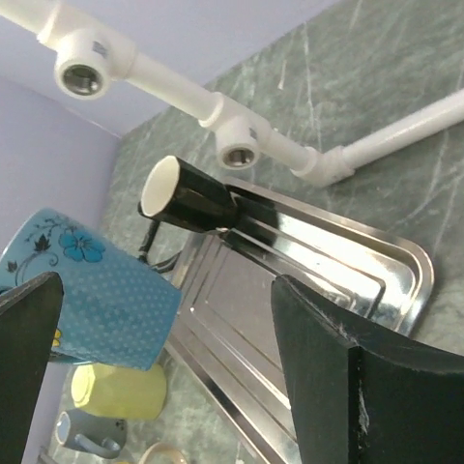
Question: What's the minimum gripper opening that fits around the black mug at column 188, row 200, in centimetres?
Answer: 7.5 centimetres

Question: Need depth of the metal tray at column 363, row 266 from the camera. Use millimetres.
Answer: 401 millimetres

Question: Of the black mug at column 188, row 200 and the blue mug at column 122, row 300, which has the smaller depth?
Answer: The blue mug

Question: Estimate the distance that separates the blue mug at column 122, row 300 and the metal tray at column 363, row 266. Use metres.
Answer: 0.261 metres

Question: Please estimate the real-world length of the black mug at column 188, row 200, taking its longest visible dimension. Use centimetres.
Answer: 12.8 centimetres

